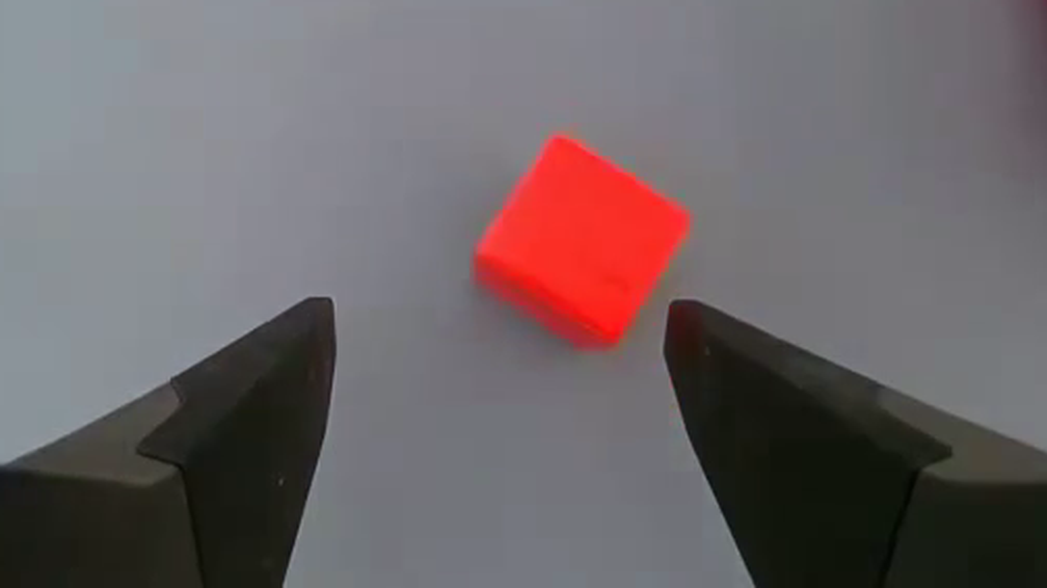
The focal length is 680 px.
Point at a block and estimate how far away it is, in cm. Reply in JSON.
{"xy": [586, 233], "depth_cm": 13.8}
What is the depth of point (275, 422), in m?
0.08
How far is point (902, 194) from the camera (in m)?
0.17
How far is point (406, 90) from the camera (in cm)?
17.6
